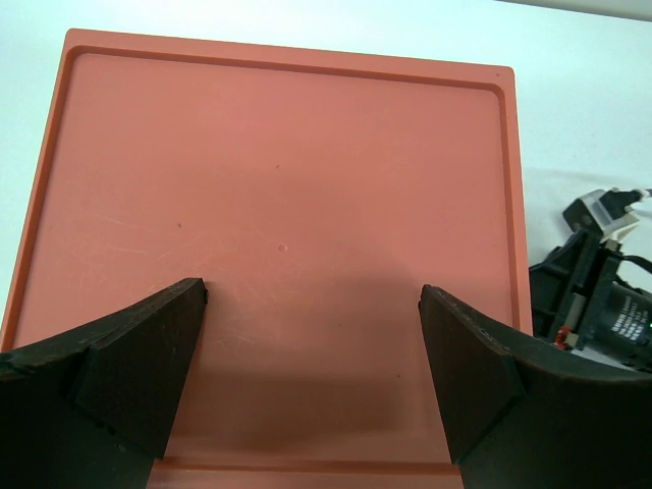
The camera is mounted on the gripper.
Prompt: what depth is the surface at column 83, row 43 at
A: 35 mm B: 162 mm C: 75 mm
Response: B

Prompt: what depth is the surface at column 555, row 145 at
A: 427 mm B: 233 mm C: 781 mm D: 1428 mm
Response: A

Prompt: what depth is the surface at column 574, row 337 at
A: 285 mm B: 1085 mm C: 2118 mm D: 556 mm
Response: A

Prompt: what depth is the surface at column 458, row 29 at
A: 769 mm B: 450 mm C: 1315 mm
Response: B

Prompt: what depth is the surface at column 420, row 98 at
A: 93 mm B: 176 mm C: 334 mm
Response: B

Prompt: what depth is the surface at column 323, row 254 at
A: 63 mm B: 100 mm C: 247 mm D: 157 mm
Response: D

Prompt: What depth does the camera see the surface at column 328, row 280 at?
A: 271 mm B: 155 mm
Response: B

Prompt: how far away is the surface at column 420, row 98 from the surface at column 574, row 337
A: 393 mm B: 121 mm C: 218 mm D: 708 mm
Response: C

